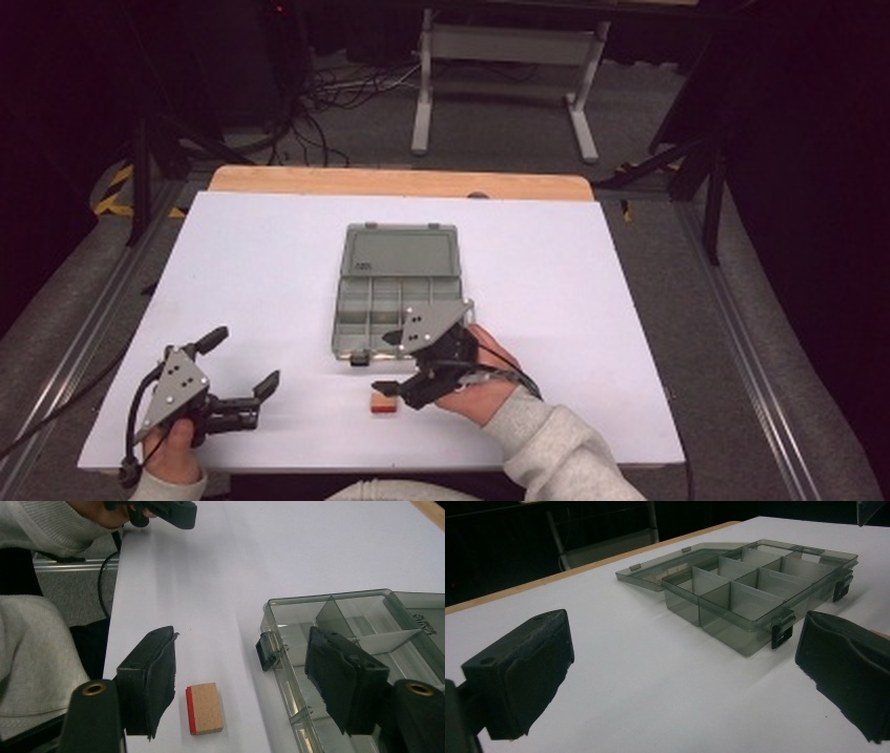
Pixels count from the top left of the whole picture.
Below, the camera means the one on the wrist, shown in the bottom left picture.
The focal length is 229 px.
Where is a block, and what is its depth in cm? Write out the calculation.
Pixel: (205, 708)
Edges: (201, 683), (207, 733)
Apparent size = sqrt((207 - 201)^2 + (733 - 683)^2) = 50 px
Physical size ≈ 3.7 cm
Depth = focal length * physical size / apparent size = 229 * 3.7 / 50 = 16.9 cm
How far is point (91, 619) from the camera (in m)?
1.005
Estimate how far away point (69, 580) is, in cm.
111.8
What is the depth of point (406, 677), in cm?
21.6
